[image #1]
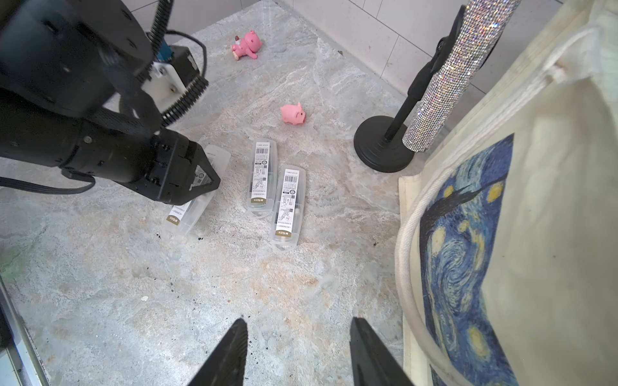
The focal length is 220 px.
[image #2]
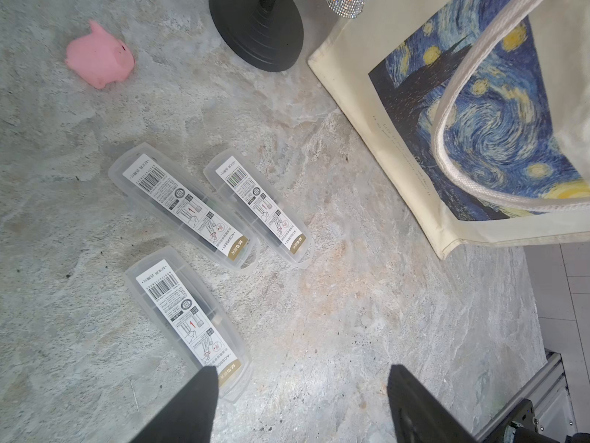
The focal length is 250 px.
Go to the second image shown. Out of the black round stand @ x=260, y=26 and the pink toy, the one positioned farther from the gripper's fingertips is the black round stand.
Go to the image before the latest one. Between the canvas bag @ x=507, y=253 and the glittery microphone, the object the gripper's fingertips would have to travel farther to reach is the glittery microphone.
